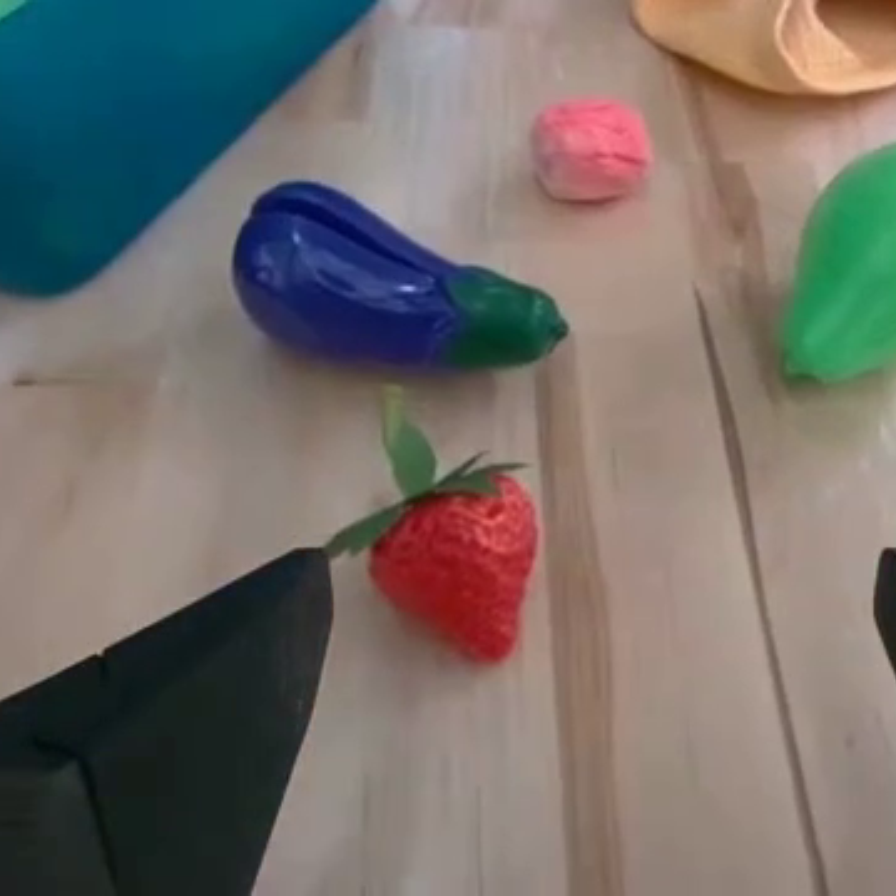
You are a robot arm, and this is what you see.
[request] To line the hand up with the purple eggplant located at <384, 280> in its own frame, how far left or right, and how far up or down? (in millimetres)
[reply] left 46, up 28
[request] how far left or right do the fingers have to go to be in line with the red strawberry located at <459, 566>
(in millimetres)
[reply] left 27
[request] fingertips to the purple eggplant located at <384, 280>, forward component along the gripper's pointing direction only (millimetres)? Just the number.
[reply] 78
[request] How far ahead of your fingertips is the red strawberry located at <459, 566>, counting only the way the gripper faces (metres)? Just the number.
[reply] 0.032
